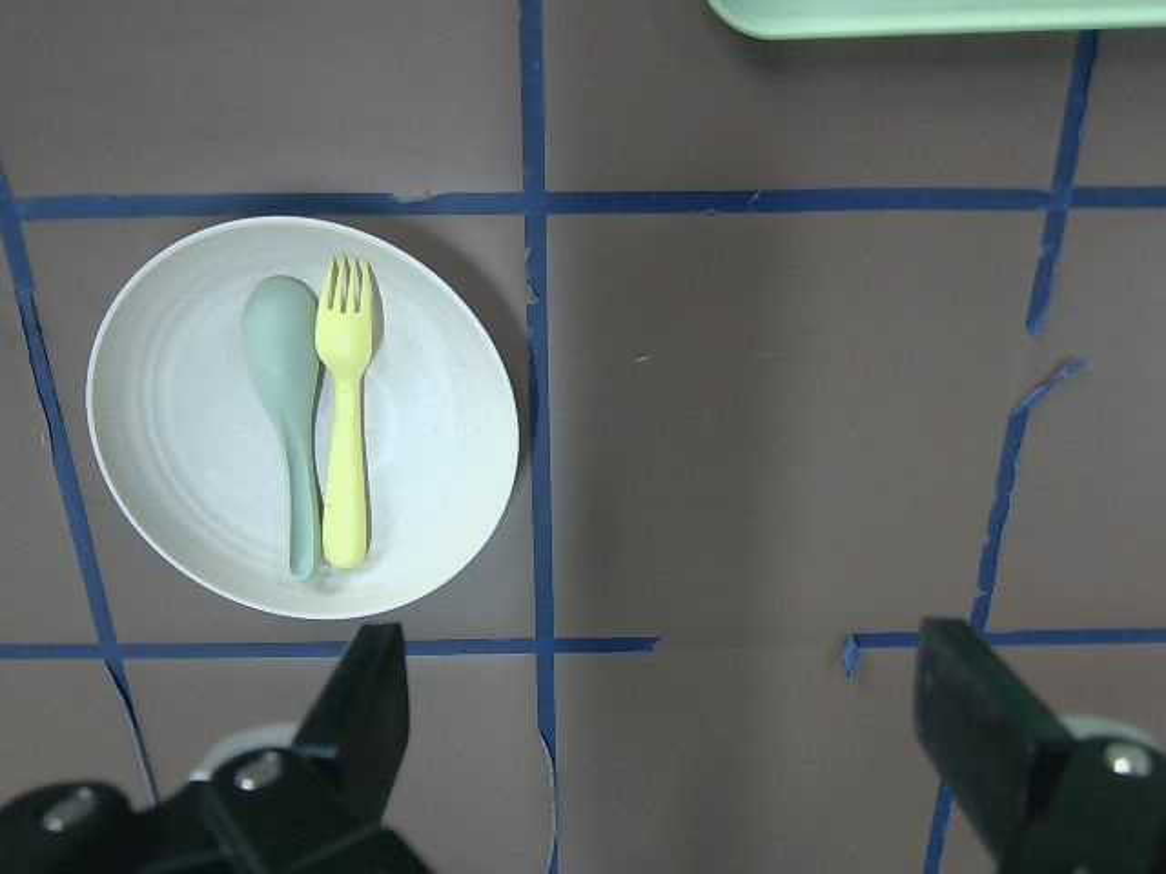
If the robot kept only the right half of the image, would the plate located at 179,428 still be visible?

no

If the hand sits mid-frame, which side of it, right or left, has more room to spare because of the plate located at 179,428?

right

